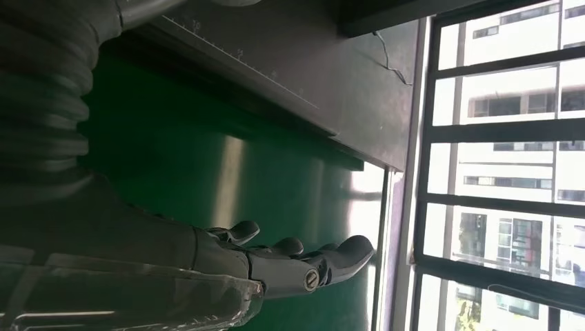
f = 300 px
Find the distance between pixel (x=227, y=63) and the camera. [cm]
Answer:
28.4cm or so.
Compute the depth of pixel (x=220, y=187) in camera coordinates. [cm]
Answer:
36.9cm or so.
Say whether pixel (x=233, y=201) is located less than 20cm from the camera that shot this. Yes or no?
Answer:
no
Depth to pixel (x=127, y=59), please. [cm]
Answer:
I'd estimate 27.9cm.
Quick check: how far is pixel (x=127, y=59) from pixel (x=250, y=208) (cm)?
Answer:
It's about 22.6cm.
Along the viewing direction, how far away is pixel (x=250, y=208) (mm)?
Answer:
408mm.
